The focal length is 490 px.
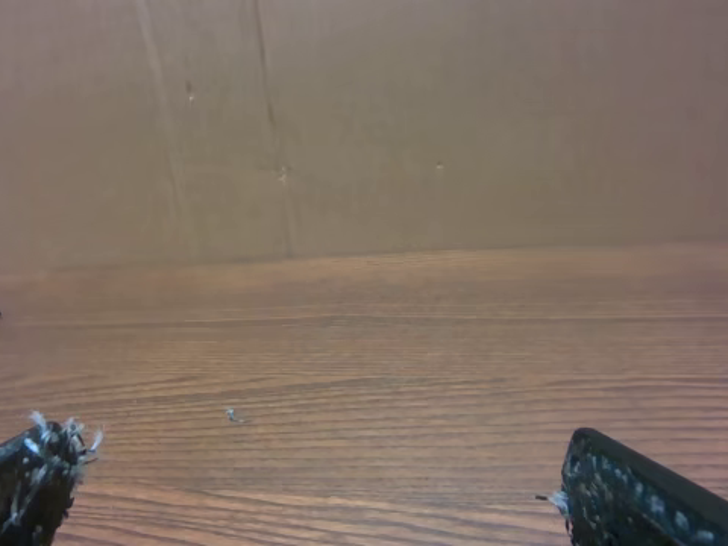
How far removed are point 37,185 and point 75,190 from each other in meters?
0.059

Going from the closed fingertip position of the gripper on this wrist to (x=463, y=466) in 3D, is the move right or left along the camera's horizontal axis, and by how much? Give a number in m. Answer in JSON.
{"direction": "right", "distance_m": 0.072}

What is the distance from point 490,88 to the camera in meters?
0.552

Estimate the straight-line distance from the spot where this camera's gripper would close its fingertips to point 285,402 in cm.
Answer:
31.5

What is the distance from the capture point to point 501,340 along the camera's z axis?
450 mm

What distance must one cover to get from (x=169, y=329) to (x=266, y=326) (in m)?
0.108

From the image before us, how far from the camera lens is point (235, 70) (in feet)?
1.861

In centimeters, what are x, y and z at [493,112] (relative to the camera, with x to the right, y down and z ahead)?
(14.4, -18.0, 56.2)

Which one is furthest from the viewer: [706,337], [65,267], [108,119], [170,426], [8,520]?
[65,267]

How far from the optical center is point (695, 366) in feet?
1.309

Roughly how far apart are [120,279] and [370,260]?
342 mm

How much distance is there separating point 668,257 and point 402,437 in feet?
1.310

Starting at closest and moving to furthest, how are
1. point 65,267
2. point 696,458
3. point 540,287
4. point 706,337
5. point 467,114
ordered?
1. point 696,458
2. point 706,337
3. point 540,287
4. point 467,114
5. point 65,267

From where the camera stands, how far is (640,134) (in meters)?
0.558

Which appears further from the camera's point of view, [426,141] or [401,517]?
[426,141]

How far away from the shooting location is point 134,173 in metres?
0.632

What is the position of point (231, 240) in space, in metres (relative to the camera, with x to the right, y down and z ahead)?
(-0.181, -0.044, 0.658)

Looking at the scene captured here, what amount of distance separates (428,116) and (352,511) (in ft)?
1.412

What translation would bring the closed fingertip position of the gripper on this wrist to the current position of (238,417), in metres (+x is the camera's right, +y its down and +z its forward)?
(-0.092, 0.080, 0.289)

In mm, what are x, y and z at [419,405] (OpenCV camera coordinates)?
(42, 102, 382)

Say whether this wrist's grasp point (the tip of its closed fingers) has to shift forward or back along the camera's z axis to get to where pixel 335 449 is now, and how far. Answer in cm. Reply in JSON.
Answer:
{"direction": "forward", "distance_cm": 25.3}

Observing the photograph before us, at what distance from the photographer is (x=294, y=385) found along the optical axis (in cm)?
41.4

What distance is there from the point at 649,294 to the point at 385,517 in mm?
356

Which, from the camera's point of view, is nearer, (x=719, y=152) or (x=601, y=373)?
(x=601, y=373)

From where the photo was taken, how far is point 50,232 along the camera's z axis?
2.235ft

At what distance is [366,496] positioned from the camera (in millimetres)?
310

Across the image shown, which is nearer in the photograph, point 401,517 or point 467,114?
point 401,517
